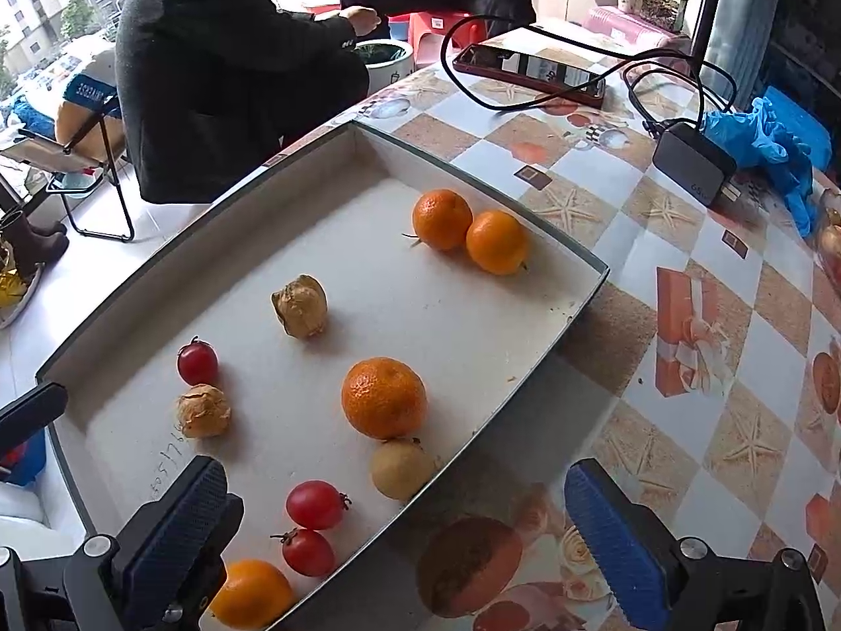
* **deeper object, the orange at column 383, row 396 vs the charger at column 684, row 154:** charger
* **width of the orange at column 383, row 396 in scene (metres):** 0.036
